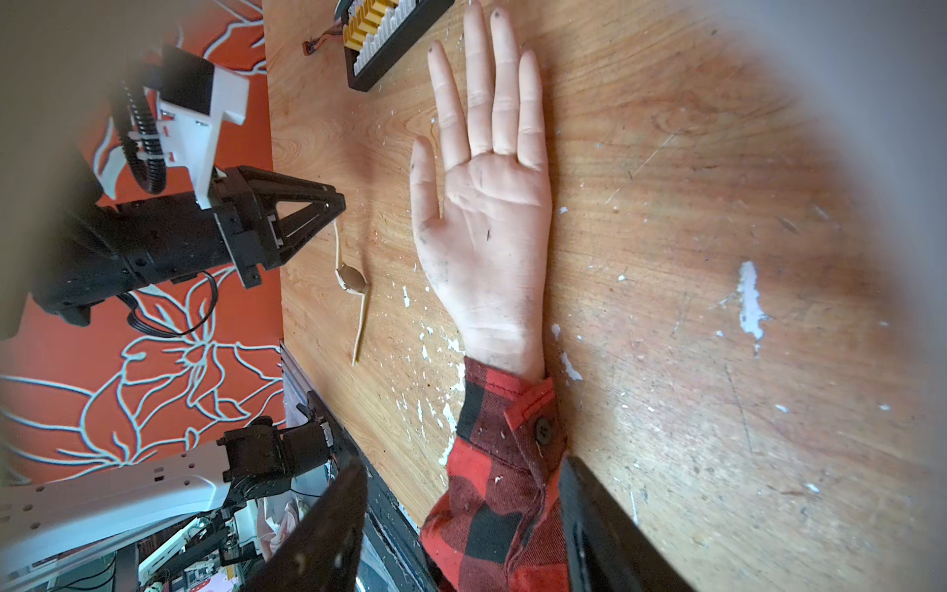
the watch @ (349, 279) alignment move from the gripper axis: Left 13.7 cm / down 7.7 cm.
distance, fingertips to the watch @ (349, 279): 33.0 cm.
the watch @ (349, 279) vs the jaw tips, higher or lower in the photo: Higher.
